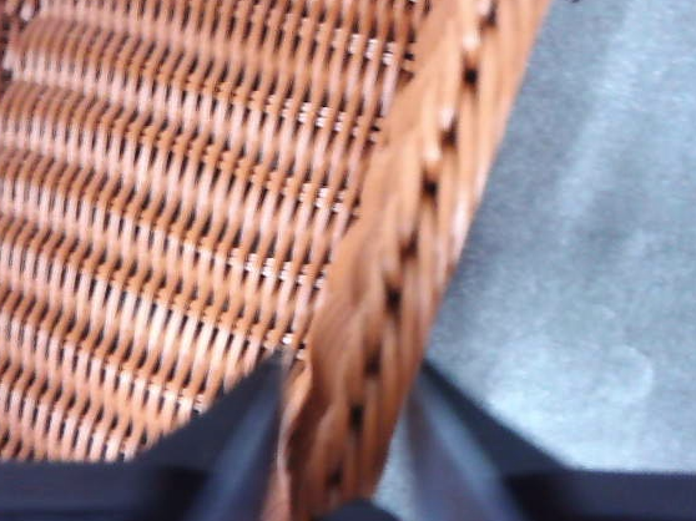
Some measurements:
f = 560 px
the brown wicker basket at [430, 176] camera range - 9.7 centimeters
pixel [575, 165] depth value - 14.4 centimeters
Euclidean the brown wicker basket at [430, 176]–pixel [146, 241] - 10.4 centimeters
